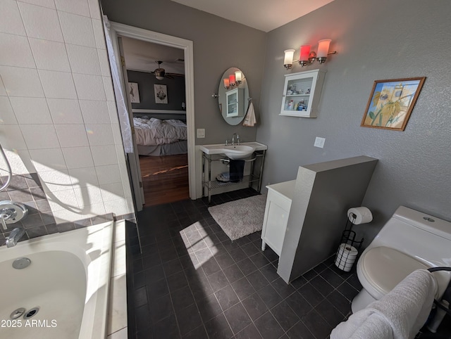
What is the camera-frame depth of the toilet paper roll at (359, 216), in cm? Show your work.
Edge pixels: (347, 215), (372, 215)
True size across the line of sight ≈ 21.9 cm
Size in the image = 372 - 347 = 25 px
Focal length ≈ 170 px
Depth = focal length * true size / size in the image = 170 * 21.9 / 25 = 148.9 cm
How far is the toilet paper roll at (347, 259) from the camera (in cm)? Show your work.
Edge pixels: (350, 244), (340, 270)
True size across the line of sight ≈ 25.6 cm
Size in the image = sqrt((350 - 340)^2 + (270 - 244)^2) = 28 px
Depth = focal length * true size / size in the image = 170 * 25.6 / 28 = 155.4 cm
